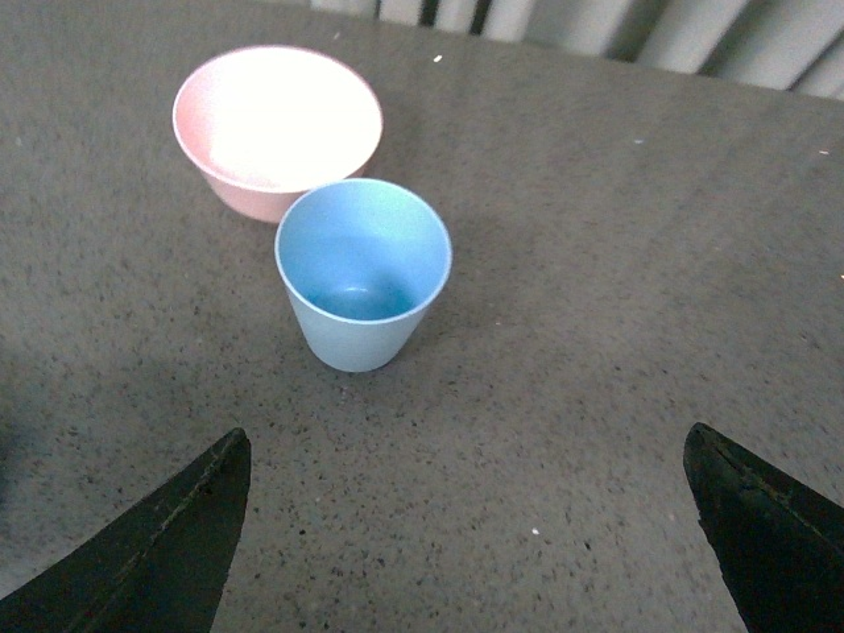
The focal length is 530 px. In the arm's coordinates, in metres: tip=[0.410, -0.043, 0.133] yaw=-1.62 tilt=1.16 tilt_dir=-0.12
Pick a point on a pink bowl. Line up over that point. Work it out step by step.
Pink bowl: pixel (277, 125)
Going straight down, the gripper lands at: (377, 593)
Offset right in the picture ≈ -0.088 m
Offset up in the picture ≈ 0.277 m
Picture right, in the arm's axes = (cos(yaw), sin(yaw)) = (cos(-1.62), sin(-1.62)) = (-0.049, -0.999)
Picture up, in the arm's axes = (-sin(yaw), cos(yaw)) = (0.999, -0.049)
Move = offset right × picture right + offset up × picture up = -0.088 × (-0.049, -0.999) + 0.277 × (0.999, -0.049) = (0.281, 0.074) m
Target = tip + move = (0.410, -0.043) + (0.281, 0.074) = (0.691, 0.031) m
Length of the move = √(0.281² + 0.074²) = 0.291 m
Lined up to begin with (within 0.02 m)? 0.291 ≥ 0.02, so no
